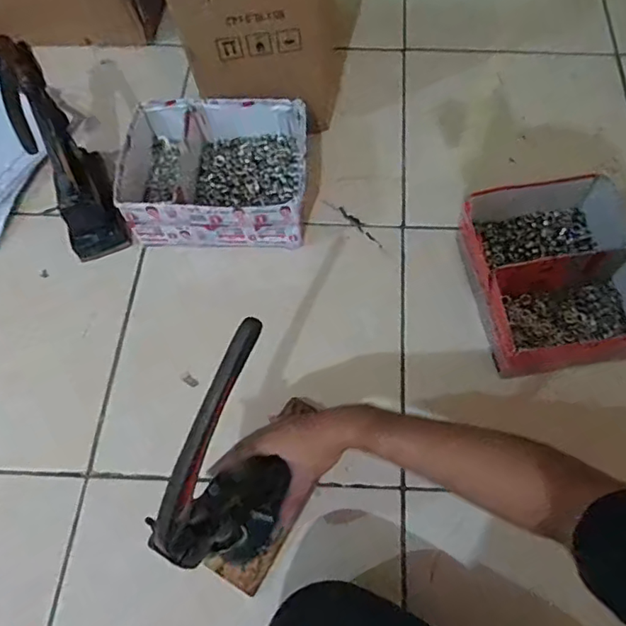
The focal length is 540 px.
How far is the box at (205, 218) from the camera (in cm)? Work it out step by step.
Endpoints: (114, 177), (307, 177)
Physical size ≈ 29.6 cm
Apparent size = 307 - 114 = 193 px
Depth = focal length × physical size / apparent size = 540 × 29.6 / 193 = 82.8 cm
